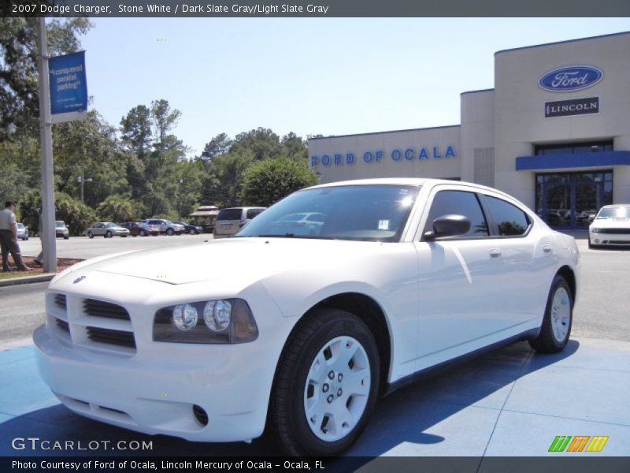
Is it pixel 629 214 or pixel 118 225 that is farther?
pixel 118 225

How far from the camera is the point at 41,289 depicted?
432 inches

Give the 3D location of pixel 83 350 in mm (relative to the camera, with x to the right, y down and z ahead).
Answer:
(-1214, 598, 3035)

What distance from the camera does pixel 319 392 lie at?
304 centimetres

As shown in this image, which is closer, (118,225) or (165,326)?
(165,326)

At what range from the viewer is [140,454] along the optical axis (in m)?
3.26

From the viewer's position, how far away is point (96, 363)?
288cm

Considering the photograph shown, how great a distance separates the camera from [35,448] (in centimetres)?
337

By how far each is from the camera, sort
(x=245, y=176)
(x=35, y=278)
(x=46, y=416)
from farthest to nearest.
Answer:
(x=245, y=176)
(x=35, y=278)
(x=46, y=416)

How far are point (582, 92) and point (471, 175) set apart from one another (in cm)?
852

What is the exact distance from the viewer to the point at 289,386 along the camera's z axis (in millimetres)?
2836

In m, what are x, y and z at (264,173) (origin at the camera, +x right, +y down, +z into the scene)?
(-3.61, -4.51, 41.09)

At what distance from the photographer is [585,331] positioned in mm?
6527

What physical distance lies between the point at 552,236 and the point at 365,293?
3015 millimetres

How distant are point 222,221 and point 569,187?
2496 cm

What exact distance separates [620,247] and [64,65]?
58.7ft

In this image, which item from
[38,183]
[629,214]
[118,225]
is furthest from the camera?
[38,183]

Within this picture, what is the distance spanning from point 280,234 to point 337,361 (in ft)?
4.38

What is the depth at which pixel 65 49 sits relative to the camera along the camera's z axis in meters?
17.5

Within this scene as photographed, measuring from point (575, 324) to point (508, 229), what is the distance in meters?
2.65

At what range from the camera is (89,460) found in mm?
3207

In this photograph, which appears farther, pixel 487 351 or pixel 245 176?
pixel 245 176

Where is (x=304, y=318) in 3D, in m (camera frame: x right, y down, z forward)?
(-0.06, 0.43, 3.02)
